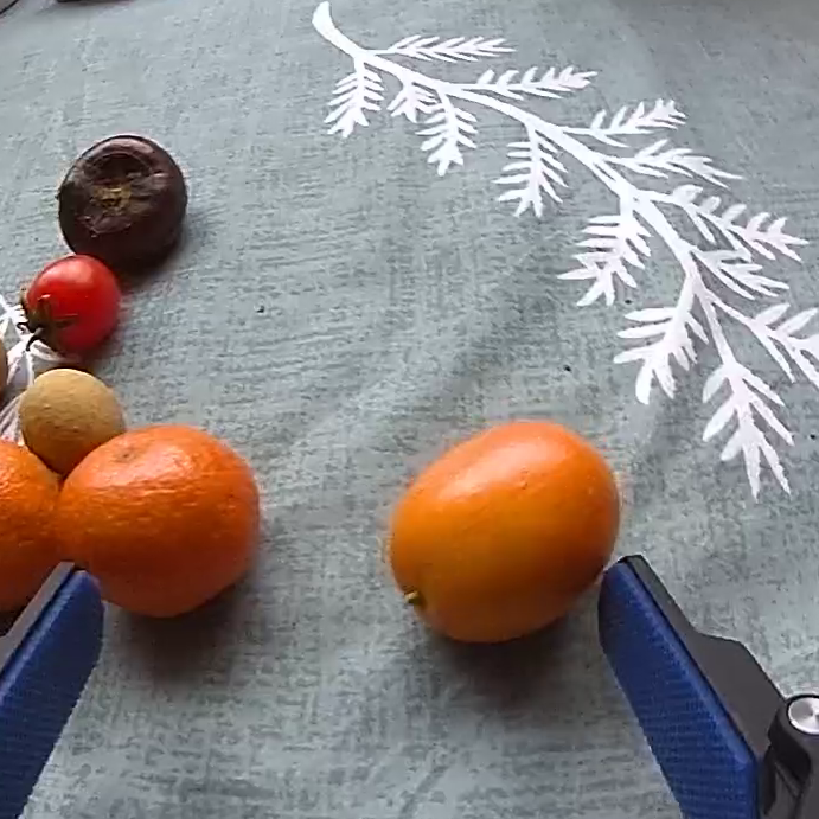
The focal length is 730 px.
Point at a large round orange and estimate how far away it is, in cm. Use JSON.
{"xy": [162, 506], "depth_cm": 12.4}
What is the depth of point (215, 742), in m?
0.122
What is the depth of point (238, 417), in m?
0.175
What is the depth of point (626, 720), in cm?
11.2
